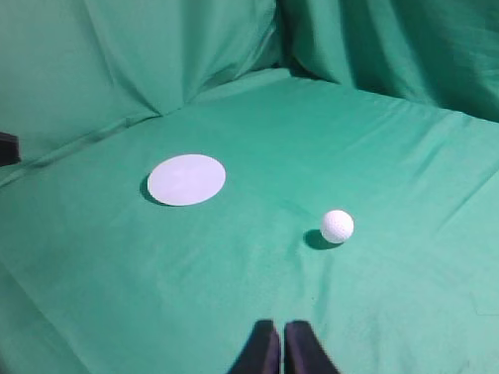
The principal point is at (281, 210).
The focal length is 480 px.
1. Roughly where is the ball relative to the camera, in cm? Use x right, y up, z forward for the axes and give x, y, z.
6.7, -1.8, 58.2
